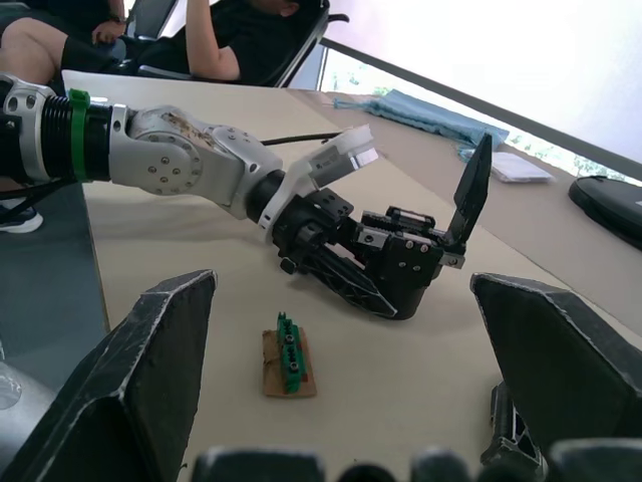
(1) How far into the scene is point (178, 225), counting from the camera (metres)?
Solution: Approx. 0.330 m
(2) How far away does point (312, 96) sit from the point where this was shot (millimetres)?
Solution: Approx. 821 mm
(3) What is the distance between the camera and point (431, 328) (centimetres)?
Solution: Approx. 28.8 cm
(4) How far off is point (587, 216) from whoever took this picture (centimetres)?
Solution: Approx. 56.0 cm
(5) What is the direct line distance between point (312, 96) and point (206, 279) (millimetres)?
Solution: Approx. 788 mm
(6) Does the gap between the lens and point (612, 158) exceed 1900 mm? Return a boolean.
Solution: False
